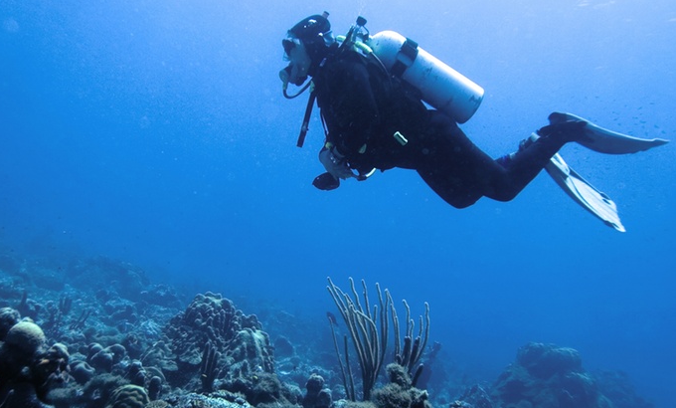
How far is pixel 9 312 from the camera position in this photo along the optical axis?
3211 mm

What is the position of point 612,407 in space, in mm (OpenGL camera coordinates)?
(12673, -9390, -17093)

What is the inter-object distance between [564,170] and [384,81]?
131 inches

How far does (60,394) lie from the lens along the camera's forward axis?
15.4 feet

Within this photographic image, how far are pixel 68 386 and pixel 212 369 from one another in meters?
2.09

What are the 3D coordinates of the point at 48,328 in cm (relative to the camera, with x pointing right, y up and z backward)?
(-987, -423, -1205)

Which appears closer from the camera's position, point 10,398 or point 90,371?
point 10,398

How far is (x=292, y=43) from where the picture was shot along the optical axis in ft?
17.5

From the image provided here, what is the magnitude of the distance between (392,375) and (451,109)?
3.67 metres

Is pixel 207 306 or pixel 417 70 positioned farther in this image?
pixel 207 306

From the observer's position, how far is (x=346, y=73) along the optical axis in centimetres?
477

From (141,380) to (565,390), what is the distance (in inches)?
690

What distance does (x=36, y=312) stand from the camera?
13424 millimetres

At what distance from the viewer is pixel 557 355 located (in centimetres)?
1879

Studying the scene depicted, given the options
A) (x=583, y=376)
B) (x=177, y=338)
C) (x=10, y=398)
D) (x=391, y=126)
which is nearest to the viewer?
(x=10, y=398)

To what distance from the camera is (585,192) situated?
611 cm

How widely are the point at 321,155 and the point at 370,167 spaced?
2.43ft

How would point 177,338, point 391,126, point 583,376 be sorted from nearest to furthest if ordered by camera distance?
1. point 391,126
2. point 177,338
3. point 583,376

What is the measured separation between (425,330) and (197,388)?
155 inches

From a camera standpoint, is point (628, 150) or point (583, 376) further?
point (583, 376)

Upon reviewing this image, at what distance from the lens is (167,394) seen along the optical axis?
5729 mm

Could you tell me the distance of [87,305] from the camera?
56.7 feet

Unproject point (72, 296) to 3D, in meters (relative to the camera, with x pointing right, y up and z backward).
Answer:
(-14.11, -4.86, -18.91)
